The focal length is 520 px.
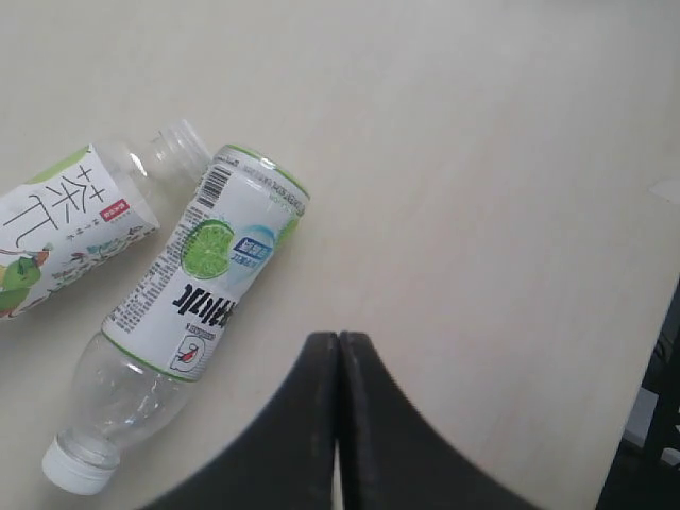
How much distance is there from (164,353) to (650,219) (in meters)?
0.350

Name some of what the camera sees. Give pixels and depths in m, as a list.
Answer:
- lime bottle (214, 276): 0.310 m
- fruit bottle (64, 223): 0.312 m

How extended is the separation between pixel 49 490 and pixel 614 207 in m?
0.438

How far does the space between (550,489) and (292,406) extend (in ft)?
1.137

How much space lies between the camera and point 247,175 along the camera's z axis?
310 mm

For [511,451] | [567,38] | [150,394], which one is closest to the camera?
[150,394]

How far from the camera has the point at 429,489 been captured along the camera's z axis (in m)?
0.062

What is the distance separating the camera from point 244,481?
6.3cm

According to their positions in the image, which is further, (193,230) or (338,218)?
(338,218)

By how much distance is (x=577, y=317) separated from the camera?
377 mm

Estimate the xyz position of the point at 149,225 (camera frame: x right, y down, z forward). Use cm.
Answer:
(-12.4, -0.4, 34.5)

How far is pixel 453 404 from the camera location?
14.36 inches

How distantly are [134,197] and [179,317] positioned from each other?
8.2 centimetres

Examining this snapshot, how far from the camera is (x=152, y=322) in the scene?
0.983 ft

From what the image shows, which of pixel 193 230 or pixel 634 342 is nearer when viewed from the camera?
pixel 193 230

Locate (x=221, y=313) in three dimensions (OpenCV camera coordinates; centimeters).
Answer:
(-7.0, 5.0, 31.7)

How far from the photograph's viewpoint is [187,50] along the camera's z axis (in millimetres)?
395

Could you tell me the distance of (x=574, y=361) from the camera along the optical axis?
37.2 cm
